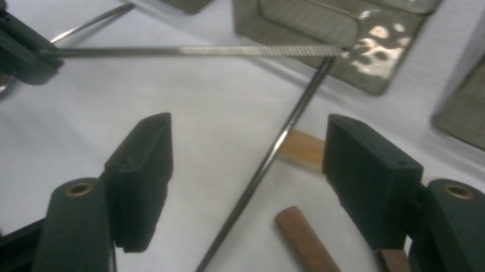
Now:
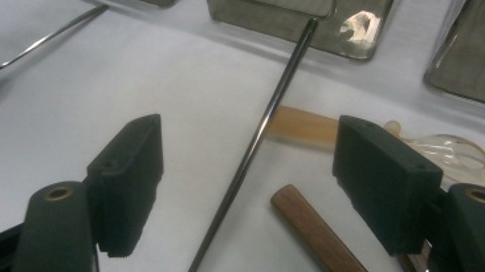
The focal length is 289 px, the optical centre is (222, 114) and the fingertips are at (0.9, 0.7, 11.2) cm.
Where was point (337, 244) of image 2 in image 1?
[332, 269]
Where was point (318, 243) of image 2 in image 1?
[315, 266]
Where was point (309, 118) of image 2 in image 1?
[319, 144]
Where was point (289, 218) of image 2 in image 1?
[290, 238]
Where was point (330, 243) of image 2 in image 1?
[326, 267]
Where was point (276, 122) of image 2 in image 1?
[288, 144]
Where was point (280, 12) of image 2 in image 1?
[303, 37]
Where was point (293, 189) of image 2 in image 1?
[297, 210]
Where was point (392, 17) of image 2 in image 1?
[409, 55]
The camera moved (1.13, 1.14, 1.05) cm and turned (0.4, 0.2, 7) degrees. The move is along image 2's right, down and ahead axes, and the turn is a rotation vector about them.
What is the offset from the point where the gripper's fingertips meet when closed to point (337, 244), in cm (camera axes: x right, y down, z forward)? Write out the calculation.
Match in image 1: (332, 269)
Lens distortion: small
Without the rotation = (332, 269) rotated by (-0.4, -0.2, -7) degrees = (349, 257)
Disparity in y = 257 - 244 = 13 px
Pixels from centre = 257 - 114 = 143 px
Depth = (focal length × move down - pixels from centre × move ahead) / disparity = (289 × 1.14 - 143 × 1.05) / 13 = (329.46 - 150.15) / 13 = 179.31 / 13 = 13.8 cm
Right of the camera = (x - centre x) × depth / focal length = (337 - 222) × 13.8 / 289 = 5.5 cm
Down from the camera = (y - centre y) × depth / focal length = (244 - 114) × 13.8 / 289 = 6.2 cm
From the fingertips = (right, down, depth) - fingertips = (5.5, 6.2, 13.8) - (0.9, 0.7, 11.2) = (4.6, 5.5, 2.6) cm
Would the fingertips close on that exact spot? no
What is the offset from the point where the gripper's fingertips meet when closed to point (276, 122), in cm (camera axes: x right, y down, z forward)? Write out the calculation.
Match in image 1: (288, 144)
Lens distortion: small
Without the rotation = (288, 144) rotated by (-0.4, -0.2, -7) degrees = (290, 138)
Disparity in y = 138 - 122 = 16 px
Pixels from centre = 138 - 114 = 24 px
Depth = (focal length × move down - pixels from centre × move ahead) / disparity = (289 × 1.14 - 24 × 1.05) / 16 = (329.46 - 25.2) / 16 = 304.26 / 16 = 19.0 cm
Right of the camera = (x - centre x) × depth / focal length = (276 - 222) × 19.0 / 289 = 3.6 cm
Down from the camera = (y - centre y) × depth / focal length = (122 - 114) × 19.0 / 289 = 0.5 cm
From the fingertips = (right, down, depth) - fingertips = (3.6, 0.5, 19.0) - (0.9, 0.7, 11.2) = (2.7, -0.2, 7.8) cm
Would the fingertips close on that exact spot? no
